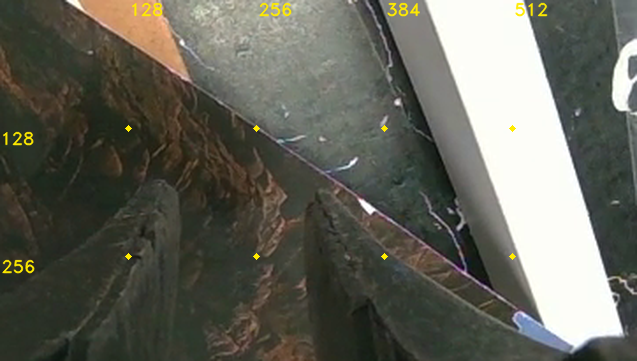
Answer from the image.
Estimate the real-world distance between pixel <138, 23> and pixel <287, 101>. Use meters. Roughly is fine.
0.04 metres

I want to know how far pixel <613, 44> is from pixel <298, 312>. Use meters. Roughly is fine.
0.10 metres

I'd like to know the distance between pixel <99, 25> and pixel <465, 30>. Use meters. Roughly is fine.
0.07 metres

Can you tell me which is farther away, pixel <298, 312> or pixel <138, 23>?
pixel <298, 312>

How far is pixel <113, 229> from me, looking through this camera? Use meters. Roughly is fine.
0.12 metres

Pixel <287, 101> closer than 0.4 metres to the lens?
yes

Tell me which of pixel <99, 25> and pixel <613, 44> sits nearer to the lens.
pixel <99, 25>

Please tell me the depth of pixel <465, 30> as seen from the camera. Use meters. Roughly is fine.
0.15 metres

